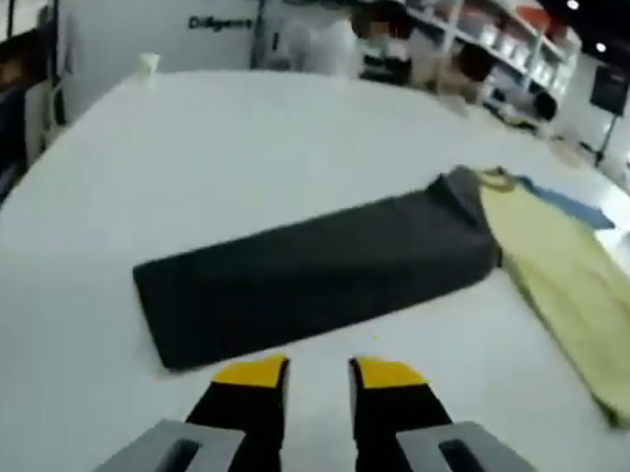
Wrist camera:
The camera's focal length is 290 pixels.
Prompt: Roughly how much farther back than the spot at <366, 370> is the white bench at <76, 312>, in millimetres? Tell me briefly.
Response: Around 58 millimeters deeper.

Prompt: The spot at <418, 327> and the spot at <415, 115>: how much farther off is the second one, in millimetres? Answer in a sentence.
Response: It's 595 millimeters deeper.

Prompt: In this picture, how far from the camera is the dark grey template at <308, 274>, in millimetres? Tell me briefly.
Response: Somewhere near 219 millimeters.

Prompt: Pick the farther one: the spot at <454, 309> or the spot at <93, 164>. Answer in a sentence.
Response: The spot at <93, 164> is further away.

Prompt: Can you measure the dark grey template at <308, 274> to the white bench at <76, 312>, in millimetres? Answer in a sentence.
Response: They're about 182 millimeters apart.

